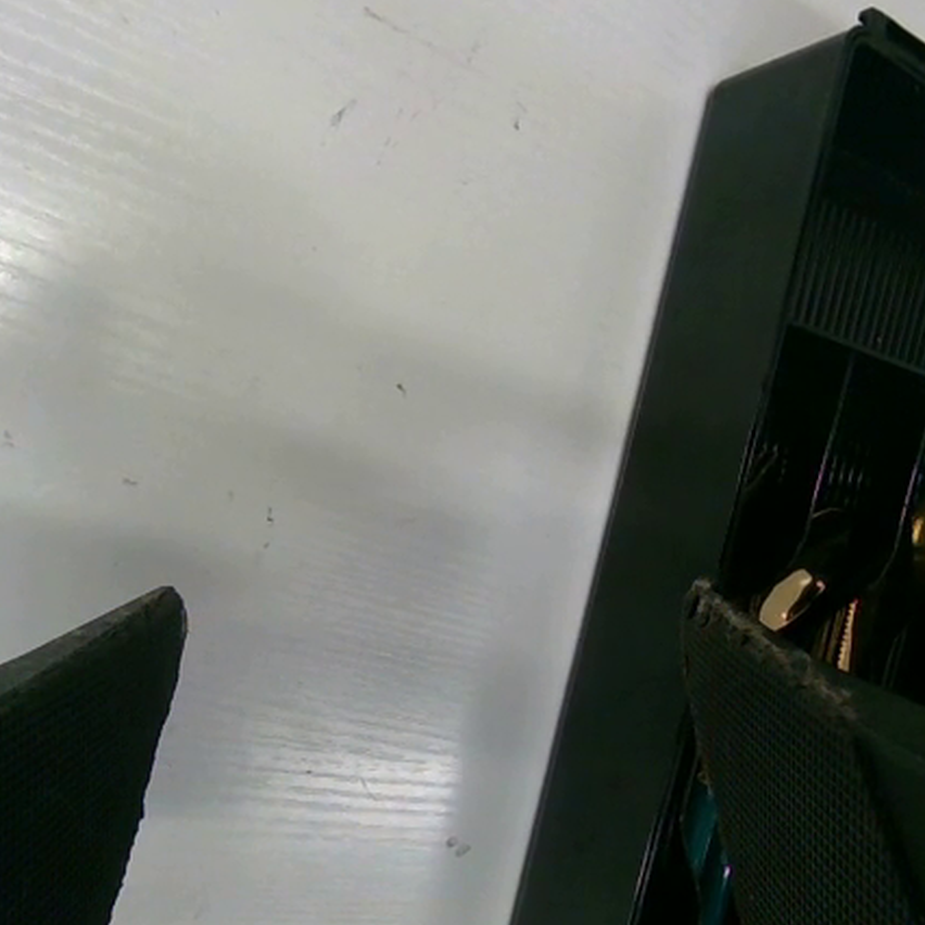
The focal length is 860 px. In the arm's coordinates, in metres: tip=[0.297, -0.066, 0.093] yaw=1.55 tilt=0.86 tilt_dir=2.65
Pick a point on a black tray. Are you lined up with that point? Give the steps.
Black tray: pixel (908, 305)
Going straight down, the gripper lands at: (291, 529)
Gap right in the image ≈ 0.226 m
Gap up in the image ≈ 0.067 m
Image right, in the arm's axes = (cos(yaw), sin(yaw)) = (cos(1.55), sin(1.55)) = (0.021, 1.000)
Image up, in the arm's axes = (-sin(yaw), cos(yaw)) = (-1.000, 0.021)
Move = gap right × image right + gap up × image up = 0.226 × (0.021, 1.000) + 0.067 × (-1.000, 0.021) = (-0.062, 0.227) m
Target = tip + move = (0.297, -0.066) + (-0.062, 0.227) = (0.235, 0.161) m
Length of the move = √((-0.062)² + 0.227²) = 0.235 m
Lined up (within 0.02 m)? 0.235 ≥ 0.02, so no
